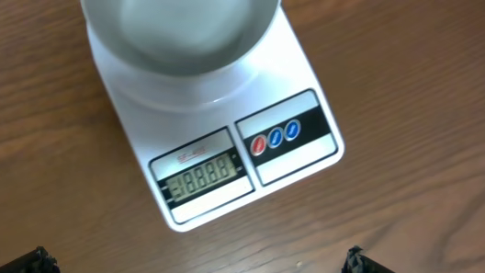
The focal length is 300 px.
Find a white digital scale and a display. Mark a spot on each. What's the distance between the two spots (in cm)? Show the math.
White digital scale: pixel (232, 133), depth ≈ 23.0 cm
Display: pixel (206, 175), depth ≈ 23.0 cm
Difference across the image ≈ 3.8 cm
Depth difference = 23.0 - 23.0 = 0.0 cm
Total distance = √(difference across the image² + depth difference²) = √(3.8² + 0.0²) = 3.8 cm
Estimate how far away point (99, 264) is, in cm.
24.4
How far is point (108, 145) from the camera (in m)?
0.25
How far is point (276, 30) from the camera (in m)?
0.23
